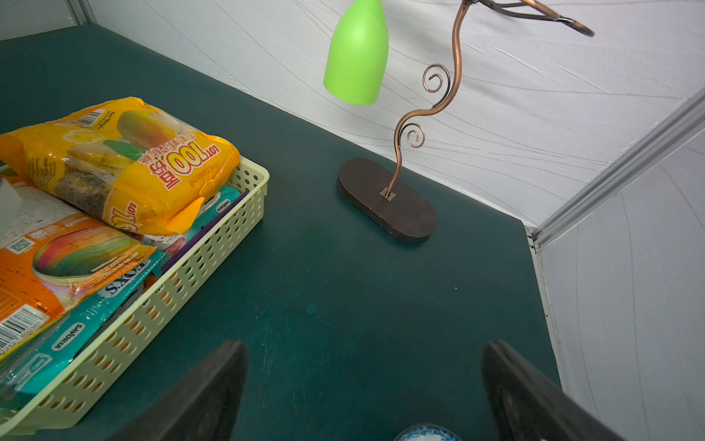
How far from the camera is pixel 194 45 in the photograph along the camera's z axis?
585 millimetres

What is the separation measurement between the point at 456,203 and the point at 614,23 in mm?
362

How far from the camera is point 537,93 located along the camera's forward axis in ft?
1.485

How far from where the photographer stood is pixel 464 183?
604mm

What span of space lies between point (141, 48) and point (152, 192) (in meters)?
0.603

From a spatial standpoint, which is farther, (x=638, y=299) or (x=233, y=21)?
(x=233, y=21)

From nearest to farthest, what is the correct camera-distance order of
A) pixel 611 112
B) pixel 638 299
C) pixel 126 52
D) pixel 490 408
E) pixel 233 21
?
1. pixel 490 408
2. pixel 638 299
3. pixel 611 112
4. pixel 233 21
5. pixel 126 52

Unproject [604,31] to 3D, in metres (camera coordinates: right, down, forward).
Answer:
(0.374, -0.262, 0.379)

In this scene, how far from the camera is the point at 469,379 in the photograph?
1.131ft

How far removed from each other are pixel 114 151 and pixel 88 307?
139 mm

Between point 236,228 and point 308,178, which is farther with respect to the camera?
point 308,178

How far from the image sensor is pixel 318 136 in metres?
0.596

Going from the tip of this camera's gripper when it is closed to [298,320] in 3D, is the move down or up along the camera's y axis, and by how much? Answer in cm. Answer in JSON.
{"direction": "down", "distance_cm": 7.9}

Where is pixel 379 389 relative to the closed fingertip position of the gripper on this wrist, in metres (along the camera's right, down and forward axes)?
(0.022, 0.150, 0.209)

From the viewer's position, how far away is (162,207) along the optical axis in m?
0.250

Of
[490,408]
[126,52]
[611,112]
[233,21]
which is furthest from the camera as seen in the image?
[126,52]

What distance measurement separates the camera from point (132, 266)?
23.4 centimetres

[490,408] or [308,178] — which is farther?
[308,178]

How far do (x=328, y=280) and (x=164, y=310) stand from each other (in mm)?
194

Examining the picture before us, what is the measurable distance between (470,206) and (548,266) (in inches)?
8.78

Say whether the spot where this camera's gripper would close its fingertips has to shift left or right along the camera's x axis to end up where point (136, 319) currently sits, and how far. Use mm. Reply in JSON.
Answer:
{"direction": "left", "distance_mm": 206}

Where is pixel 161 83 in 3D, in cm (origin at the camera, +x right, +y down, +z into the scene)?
(-44.1, -26.8, 54.2)

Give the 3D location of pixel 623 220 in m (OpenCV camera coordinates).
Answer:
(0.490, 0.011, 0.461)

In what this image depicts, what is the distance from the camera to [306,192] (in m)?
0.469

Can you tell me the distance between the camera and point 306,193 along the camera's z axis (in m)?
0.467

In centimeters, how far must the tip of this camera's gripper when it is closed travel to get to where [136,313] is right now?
23.9

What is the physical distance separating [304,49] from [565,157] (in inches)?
22.80
